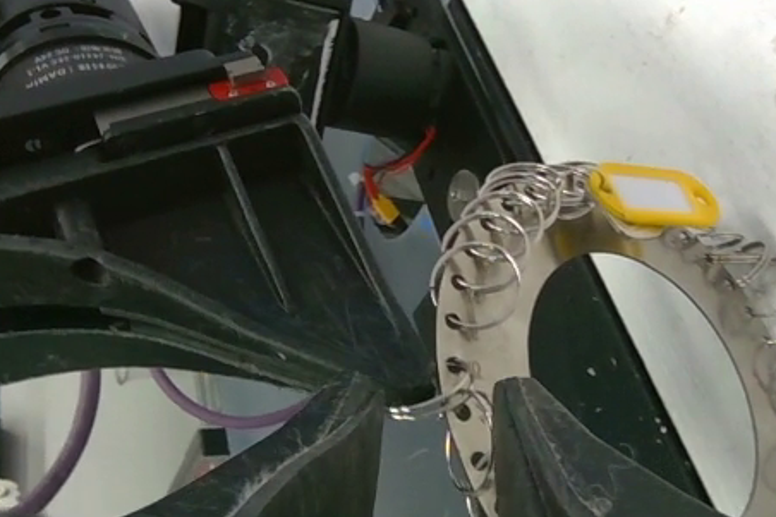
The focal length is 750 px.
In the left-right direction, how far is the yellow key located at 654,198 from the fingers?
A: right 0.061 m
B: left 0.061 m
A
What's the along-axis gap between the gripper tips and the yellow key located at 654,198?
A: 0.073 m
B: 0.050 m
A
